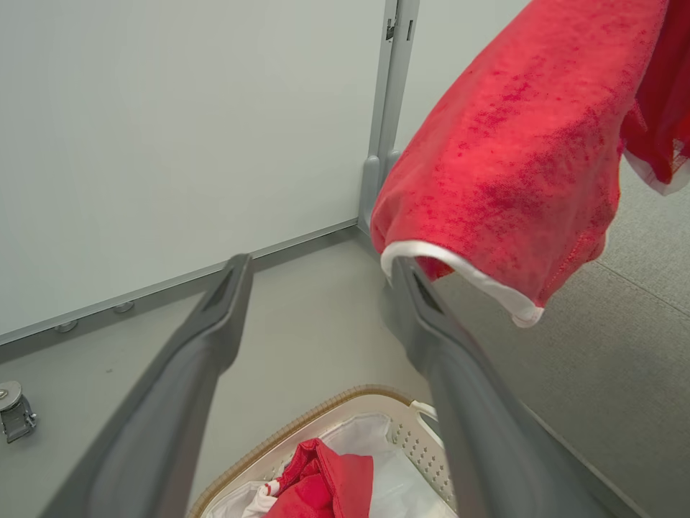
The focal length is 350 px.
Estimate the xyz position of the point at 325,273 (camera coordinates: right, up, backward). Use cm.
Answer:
(-4.6, -3.4, -81.8)

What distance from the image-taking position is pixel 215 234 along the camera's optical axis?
65.2 cm

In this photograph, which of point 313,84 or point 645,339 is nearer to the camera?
point 645,339

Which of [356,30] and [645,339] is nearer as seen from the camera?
[645,339]

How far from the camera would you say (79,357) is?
1.916ft

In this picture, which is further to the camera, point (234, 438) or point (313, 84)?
point (313, 84)

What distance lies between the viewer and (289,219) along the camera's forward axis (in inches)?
29.16

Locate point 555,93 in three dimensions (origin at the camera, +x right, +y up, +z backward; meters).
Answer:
(0.080, 0.063, -0.136)

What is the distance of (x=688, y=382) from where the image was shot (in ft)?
1.104

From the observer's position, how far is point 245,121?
56.7 cm

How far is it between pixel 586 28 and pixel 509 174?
6.7cm

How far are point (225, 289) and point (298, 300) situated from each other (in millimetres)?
666

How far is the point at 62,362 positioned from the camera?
0.572m

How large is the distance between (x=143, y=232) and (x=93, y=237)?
0.245 ft

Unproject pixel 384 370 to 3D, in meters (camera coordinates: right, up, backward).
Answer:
(0.070, -0.198, -0.637)

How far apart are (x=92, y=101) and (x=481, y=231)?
1.705 feet

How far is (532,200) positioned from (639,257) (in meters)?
0.339

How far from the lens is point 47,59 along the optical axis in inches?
14.47

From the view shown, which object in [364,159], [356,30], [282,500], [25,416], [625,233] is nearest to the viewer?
[282,500]

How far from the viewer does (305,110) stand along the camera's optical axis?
2.045 feet

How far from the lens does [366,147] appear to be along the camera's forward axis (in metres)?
0.760

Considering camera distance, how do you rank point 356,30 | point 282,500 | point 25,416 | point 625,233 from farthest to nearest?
point 356,30 → point 25,416 → point 625,233 → point 282,500

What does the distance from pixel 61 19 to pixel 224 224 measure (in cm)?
38.1
